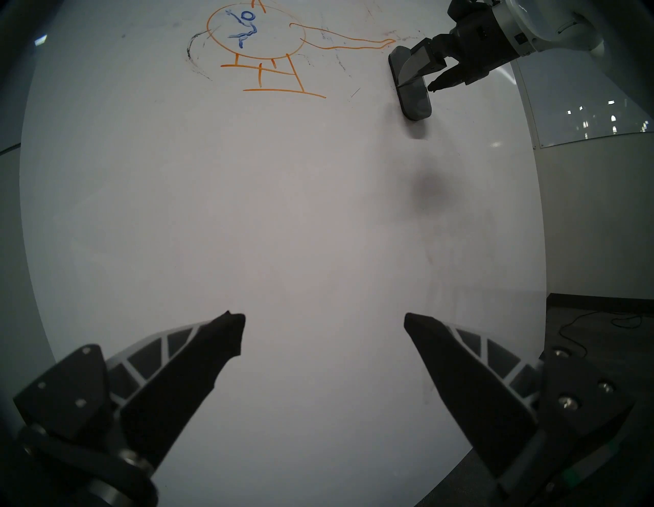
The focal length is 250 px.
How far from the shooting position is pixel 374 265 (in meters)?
0.34

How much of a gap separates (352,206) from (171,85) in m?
0.24

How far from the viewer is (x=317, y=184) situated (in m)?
0.30

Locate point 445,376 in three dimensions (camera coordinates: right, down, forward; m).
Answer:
(0.042, 0.043, 0.081)

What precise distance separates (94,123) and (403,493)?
2.265ft

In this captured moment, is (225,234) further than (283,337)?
No

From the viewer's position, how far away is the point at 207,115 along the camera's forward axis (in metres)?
0.24

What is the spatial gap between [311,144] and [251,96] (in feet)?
0.28

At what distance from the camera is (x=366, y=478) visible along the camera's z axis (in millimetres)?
327

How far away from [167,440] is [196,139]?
0.25 m

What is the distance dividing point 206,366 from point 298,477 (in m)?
0.30

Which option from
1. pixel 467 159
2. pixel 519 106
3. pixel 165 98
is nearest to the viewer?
pixel 165 98

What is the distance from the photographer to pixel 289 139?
0.28 meters

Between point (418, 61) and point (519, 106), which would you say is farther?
point (519, 106)

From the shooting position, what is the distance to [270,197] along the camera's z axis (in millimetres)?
269

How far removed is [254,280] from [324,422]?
202 millimetres

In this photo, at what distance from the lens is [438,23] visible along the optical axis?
46.6 centimetres

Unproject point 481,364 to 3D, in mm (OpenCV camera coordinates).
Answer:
(46, 33, 67)

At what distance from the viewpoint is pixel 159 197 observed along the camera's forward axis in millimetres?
214

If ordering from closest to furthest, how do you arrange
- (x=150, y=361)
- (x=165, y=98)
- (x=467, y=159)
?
(x=150, y=361)
(x=165, y=98)
(x=467, y=159)

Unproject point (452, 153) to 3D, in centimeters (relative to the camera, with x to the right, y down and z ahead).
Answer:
(24.5, -18.9, 45.6)

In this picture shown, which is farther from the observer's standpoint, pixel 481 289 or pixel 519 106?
pixel 519 106

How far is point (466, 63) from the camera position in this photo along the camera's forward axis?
277mm
